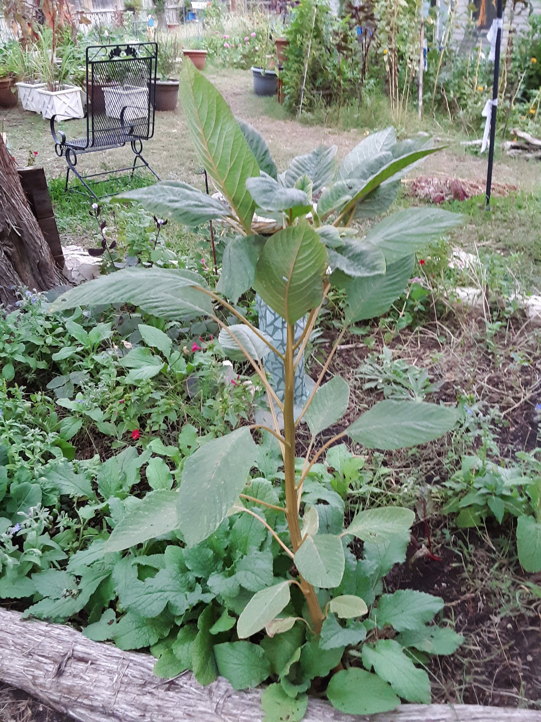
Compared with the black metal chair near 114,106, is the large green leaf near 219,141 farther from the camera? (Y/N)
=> N.
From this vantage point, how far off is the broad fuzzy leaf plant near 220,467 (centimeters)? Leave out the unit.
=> 131
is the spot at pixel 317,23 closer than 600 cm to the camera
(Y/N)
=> Y.
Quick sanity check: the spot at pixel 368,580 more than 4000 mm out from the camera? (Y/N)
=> N.
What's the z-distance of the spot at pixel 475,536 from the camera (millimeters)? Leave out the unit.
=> 1834
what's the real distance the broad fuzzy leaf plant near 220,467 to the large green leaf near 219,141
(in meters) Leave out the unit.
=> 0.55
